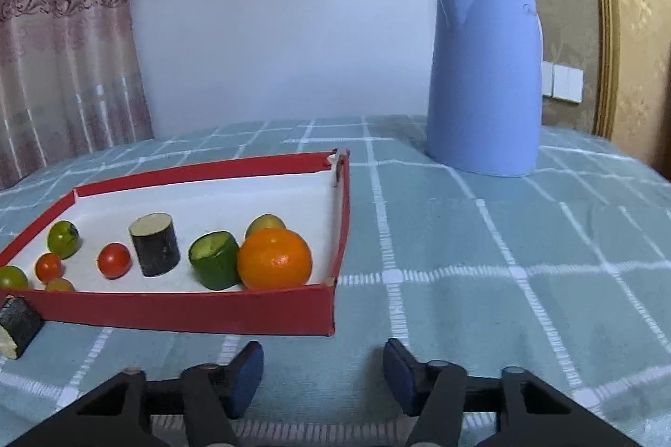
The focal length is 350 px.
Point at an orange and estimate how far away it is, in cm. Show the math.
Pixel: (274, 258)
Endpoints: (237, 258), (311, 258)
Span in the image = 311 - 237 = 74 px
True span ≈ 4.3 cm
Distance from the camera = focal length · true span / span in the image = 350 · 4.3 / 74 = 20.3 cm
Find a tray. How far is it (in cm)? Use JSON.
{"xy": [305, 189], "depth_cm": 32.3}
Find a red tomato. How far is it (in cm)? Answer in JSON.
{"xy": [112, 260], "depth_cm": 22.5}
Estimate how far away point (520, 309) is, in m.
0.181
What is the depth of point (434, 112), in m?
0.375
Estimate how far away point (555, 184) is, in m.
0.325
